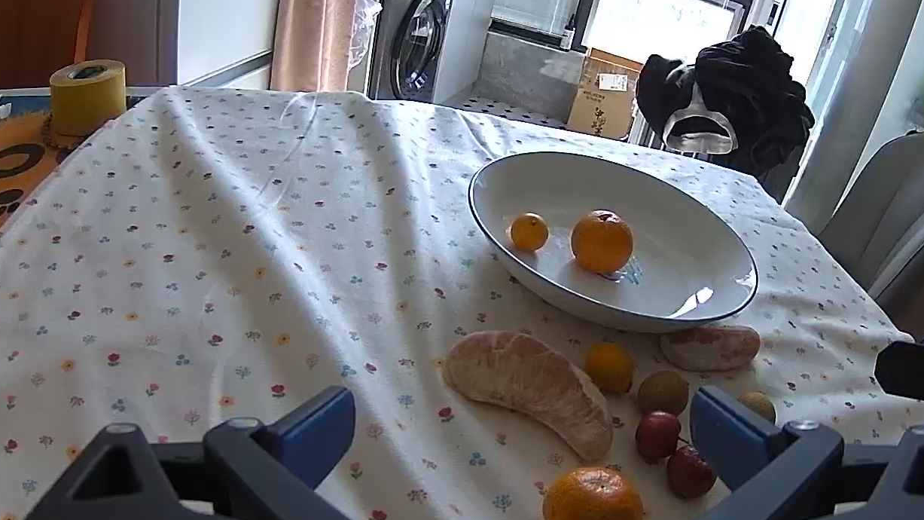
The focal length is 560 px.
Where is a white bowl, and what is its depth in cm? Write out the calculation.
Position in the image: (687, 275)
Endpoints: (468, 190), (751, 298)
Size in the image = √((751 − 468)² + (298 − 190)²) = 303 px
Physical size ≈ 19.8 cm
Distance = focal length × physical size / size in the image = 560 × 19.8 / 303 = 36.6 cm
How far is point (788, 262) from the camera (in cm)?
47.7
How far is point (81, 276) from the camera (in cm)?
25.1
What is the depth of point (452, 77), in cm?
245.6
